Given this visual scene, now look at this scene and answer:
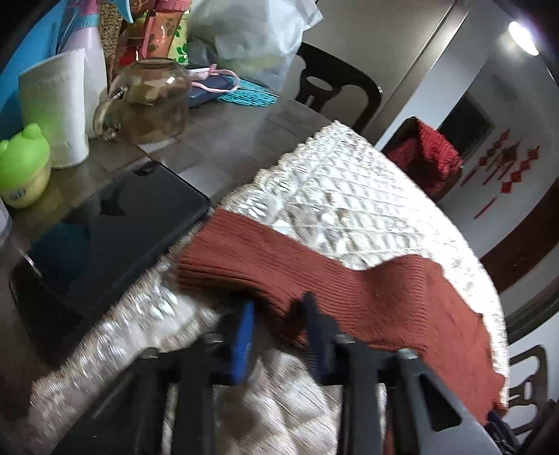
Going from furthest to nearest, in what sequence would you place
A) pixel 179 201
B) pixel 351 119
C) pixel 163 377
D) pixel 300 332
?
pixel 351 119 > pixel 179 201 > pixel 300 332 > pixel 163 377

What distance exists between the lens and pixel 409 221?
302mm

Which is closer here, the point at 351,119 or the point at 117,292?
the point at 117,292

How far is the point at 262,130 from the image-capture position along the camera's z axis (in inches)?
10.95

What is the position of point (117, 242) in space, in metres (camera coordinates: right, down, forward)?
(-0.091, 0.001, 0.099)

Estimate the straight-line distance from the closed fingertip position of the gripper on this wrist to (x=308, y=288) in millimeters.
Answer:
22

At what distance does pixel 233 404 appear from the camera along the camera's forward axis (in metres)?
0.084

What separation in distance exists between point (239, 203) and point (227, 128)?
0.143 m

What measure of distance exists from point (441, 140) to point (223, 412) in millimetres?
1158

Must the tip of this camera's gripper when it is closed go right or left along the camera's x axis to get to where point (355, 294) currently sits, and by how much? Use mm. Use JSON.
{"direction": "right", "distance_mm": 58}

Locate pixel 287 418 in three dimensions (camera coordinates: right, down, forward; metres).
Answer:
(0.006, 0.097, 0.088)

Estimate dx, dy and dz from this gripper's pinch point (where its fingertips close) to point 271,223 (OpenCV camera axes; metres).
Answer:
(-0.003, -0.048, 0.038)

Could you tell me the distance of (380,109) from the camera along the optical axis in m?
0.771

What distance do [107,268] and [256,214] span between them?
0.377 feet

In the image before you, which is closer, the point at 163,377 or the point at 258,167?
the point at 163,377

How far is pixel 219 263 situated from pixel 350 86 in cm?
70.8

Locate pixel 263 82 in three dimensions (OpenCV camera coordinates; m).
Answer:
(-0.033, -0.426, 0.466)

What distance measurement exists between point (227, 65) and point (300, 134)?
0.312m

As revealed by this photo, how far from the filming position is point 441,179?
736 millimetres

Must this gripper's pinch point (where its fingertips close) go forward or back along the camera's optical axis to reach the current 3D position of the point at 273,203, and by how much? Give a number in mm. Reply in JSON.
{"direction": "forward", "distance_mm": 53}

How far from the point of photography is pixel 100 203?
10.5 cm

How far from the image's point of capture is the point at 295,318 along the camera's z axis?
11.3 centimetres

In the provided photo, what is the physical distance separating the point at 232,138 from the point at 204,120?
5.7cm

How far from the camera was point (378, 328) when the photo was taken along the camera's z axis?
12.3cm

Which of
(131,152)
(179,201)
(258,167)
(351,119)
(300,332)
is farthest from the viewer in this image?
(351,119)

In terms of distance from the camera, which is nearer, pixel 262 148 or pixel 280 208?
pixel 280 208

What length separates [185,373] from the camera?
5.6cm
